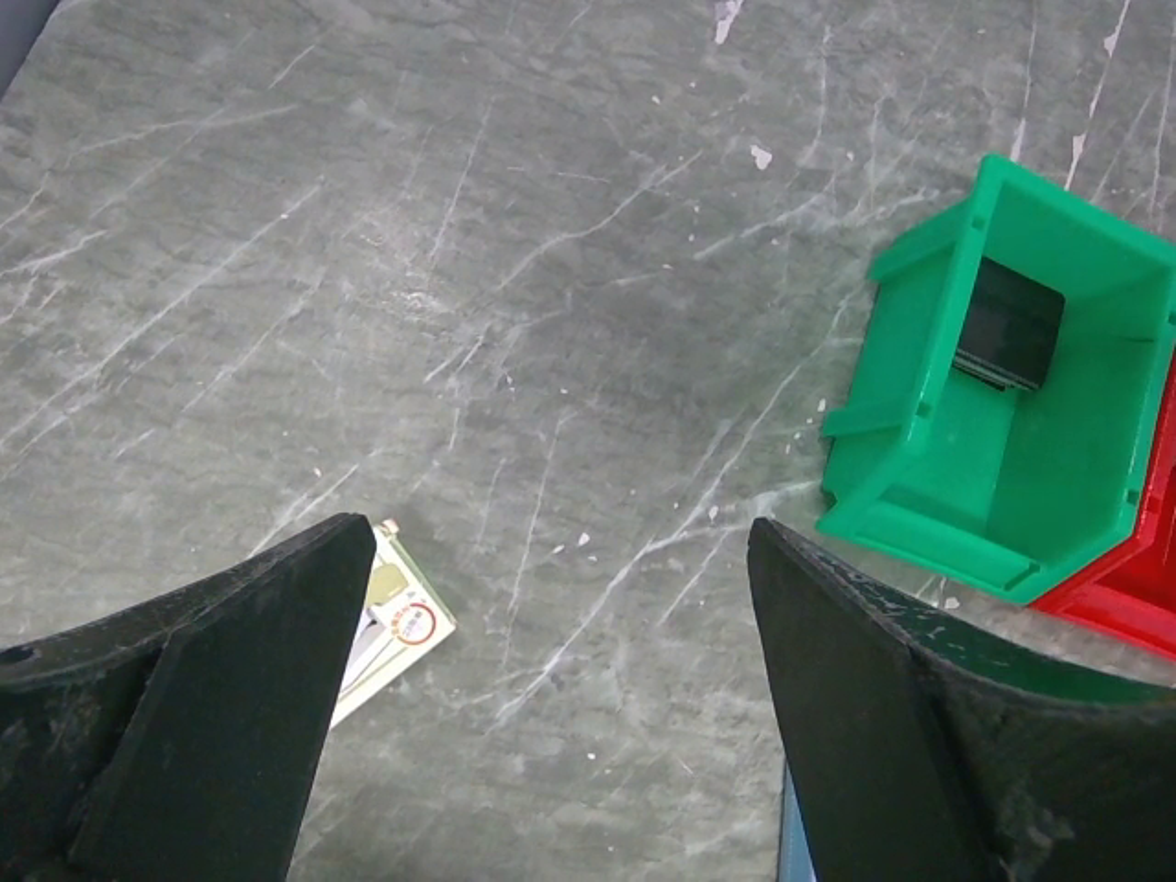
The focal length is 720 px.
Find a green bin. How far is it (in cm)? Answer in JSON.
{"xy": [995, 487], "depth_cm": 39.2}
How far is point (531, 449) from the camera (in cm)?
34.5
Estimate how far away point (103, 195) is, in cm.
31.4
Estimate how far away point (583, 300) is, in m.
0.355
